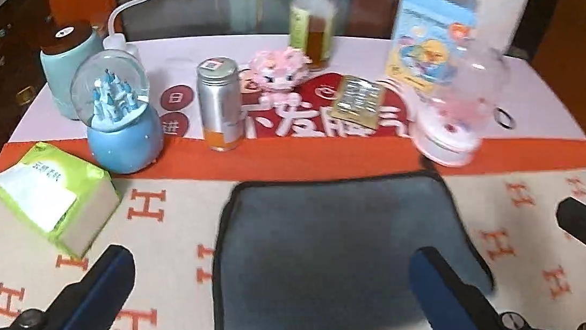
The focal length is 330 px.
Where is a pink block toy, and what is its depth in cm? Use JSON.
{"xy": [279, 74], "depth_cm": 45.6}
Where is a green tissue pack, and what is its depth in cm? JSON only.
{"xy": [53, 195], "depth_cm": 29.9}
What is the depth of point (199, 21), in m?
0.681
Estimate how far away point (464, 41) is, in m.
0.427
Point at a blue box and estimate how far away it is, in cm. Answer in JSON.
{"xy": [432, 39], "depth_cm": 46.4}
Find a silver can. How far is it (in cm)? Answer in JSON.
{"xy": [219, 103], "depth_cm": 37.9}
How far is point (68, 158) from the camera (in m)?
0.336
